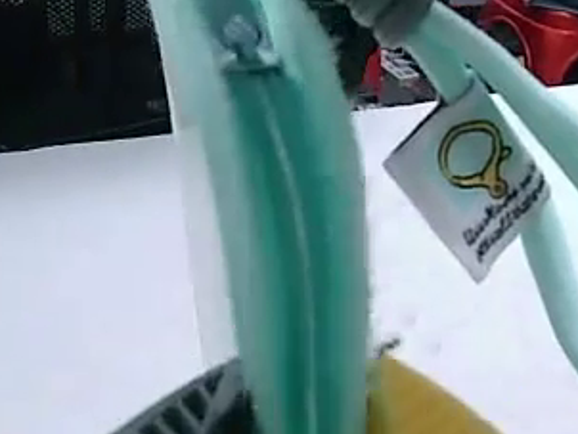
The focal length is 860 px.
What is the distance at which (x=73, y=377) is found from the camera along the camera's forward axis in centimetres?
36.2

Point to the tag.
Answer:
[466,178]

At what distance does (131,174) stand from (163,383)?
0.17m

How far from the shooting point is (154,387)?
36.0 centimetres

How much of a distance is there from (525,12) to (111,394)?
4.470 feet

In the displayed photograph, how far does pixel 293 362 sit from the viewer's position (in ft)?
0.39

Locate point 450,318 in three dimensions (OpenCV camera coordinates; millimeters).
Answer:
(77, 48, 412)

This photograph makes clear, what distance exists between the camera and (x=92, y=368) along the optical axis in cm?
36.7

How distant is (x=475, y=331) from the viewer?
1.329 feet

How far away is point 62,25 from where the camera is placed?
596 mm

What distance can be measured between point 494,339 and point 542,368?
25 millimetres

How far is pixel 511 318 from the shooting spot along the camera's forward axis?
1.362 ft

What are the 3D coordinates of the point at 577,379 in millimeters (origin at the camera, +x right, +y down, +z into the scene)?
(128, 72, 383)

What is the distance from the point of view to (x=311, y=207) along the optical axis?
0.12 m

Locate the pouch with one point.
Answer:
(288, 226)
